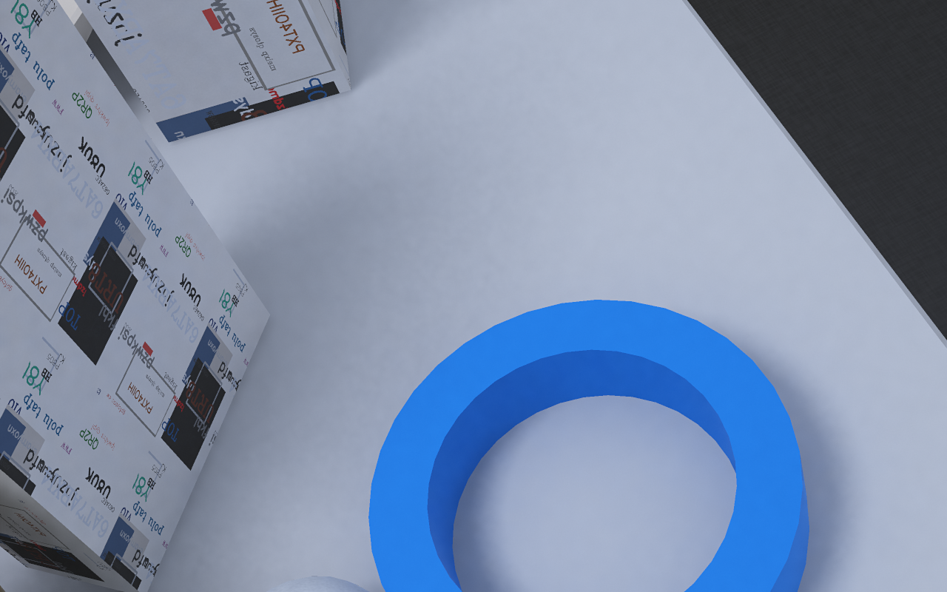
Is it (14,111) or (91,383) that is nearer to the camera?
(14,111)

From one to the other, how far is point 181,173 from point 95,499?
143 millimetres

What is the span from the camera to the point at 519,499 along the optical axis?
1.281 feet

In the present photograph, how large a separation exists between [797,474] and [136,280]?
0.170 metres

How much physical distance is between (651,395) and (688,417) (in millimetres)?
11

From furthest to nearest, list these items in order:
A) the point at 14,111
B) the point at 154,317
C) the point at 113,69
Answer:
the point at 113,69, the point at 154,317, the point at 14,111

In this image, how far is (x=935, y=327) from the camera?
38.9cm

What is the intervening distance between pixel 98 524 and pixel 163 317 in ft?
0.182

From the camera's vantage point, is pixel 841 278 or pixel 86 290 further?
pixel 841 278

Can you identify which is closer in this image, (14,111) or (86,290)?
(14,111)

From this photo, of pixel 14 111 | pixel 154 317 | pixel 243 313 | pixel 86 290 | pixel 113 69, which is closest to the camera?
pixel 14 111

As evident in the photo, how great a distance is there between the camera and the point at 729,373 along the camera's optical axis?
1.206 feet

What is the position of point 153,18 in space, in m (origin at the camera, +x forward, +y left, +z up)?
(0.449, 0.096, 0.083)

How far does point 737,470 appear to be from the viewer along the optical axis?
13.90 inches

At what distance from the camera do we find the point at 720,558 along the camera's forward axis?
0.342 metres

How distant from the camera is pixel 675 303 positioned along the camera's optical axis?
411 mm

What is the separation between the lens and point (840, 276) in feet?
1.321

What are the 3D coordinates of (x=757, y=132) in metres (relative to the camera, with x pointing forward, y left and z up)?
(0.436, -0.083, 0.048)

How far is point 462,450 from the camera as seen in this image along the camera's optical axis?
1.275 ft

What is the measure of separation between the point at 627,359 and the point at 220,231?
0.151 metres

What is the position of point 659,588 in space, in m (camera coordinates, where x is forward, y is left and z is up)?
(0.368, -0.046, -0.072)

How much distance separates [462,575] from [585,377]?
0.061m

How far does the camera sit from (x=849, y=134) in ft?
4.265
